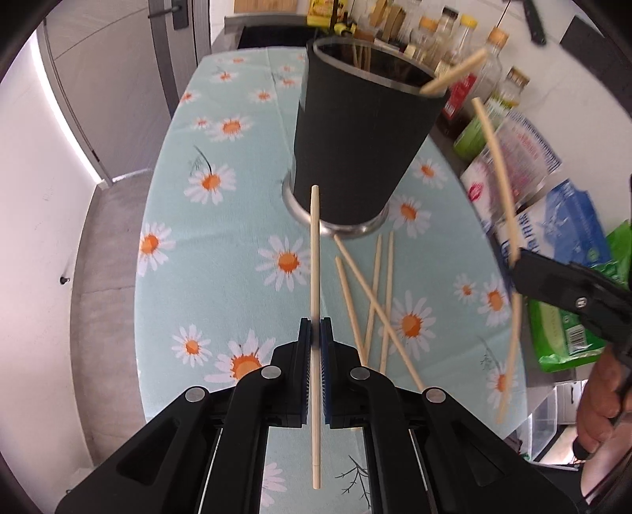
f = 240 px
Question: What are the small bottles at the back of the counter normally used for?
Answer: They are normally used for storing things like seasonings, sauces or other liquids.

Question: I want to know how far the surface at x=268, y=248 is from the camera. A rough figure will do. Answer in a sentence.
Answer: The surface at x=268, y=248 appears at a camera distance of 0.23 m.

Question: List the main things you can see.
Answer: Wooden sticks, dark container, floral cloth, bottles, plastic packets, black gripper, a hand

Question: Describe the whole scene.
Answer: A black gripper holds a thin wooden stick above a surface covered with a light blue floral cloth. More sticks lie near a dark cylindrical container, with bottles and plastic packets to the right. A person's hand is visible at the right edge, and a grey floor and a door are on the left.

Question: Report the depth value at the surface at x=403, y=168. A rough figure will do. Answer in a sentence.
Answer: From the lens, the surface at x=403, y=168 is about 0.18 m away.

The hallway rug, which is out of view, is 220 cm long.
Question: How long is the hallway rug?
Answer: The hallway rug is 220 cm long.

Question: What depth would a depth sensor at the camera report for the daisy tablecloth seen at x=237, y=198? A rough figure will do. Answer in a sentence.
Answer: Seen from the camera, the daisy tablecloth seen at x=237, y=198 lies at a depth of 0.25 m.

